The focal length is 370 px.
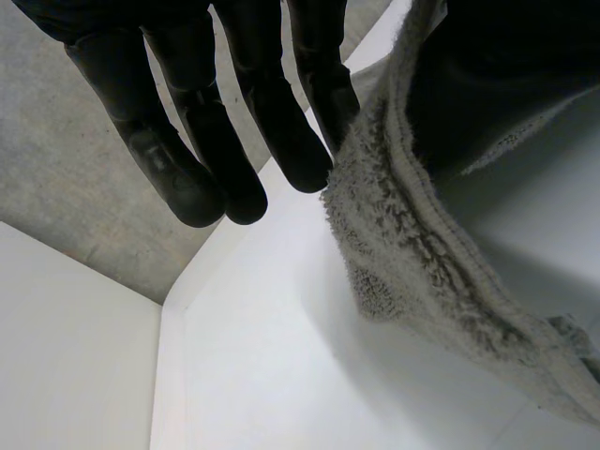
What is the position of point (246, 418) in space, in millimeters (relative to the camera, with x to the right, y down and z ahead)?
(-40, 140, 269)

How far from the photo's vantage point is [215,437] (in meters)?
0.288

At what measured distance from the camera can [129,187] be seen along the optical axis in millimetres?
579

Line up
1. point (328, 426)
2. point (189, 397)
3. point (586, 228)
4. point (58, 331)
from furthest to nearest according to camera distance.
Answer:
point (58, 331), point (189, 397), point (328, 426), point (586, 228)

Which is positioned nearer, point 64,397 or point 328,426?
point 328,426

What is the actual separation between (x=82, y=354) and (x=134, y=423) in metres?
0.105

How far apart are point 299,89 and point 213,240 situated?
0.287m

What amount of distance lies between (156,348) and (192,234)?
7.78 inches

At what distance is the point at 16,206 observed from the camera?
0.539m

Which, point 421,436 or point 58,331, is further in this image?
point 58,331

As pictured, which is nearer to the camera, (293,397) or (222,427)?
(293,397)

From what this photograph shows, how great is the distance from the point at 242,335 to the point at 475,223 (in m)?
0.229

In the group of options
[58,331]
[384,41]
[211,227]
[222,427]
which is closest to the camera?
[222,427]

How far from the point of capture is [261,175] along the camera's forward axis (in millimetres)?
602

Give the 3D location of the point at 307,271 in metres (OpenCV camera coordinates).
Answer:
(0.006, 0.037, 0.317)

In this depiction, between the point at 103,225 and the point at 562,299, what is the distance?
60.6cm

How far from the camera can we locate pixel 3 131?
1.665 feet

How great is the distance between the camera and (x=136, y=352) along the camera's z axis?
0.480m

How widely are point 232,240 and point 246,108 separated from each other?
0.733 feet

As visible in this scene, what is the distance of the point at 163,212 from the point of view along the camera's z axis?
0.605 metres

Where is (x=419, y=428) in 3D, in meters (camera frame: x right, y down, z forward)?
(0.055, 0.093, 0.169)

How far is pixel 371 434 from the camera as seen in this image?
0.608ft

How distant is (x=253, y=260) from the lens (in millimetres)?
423
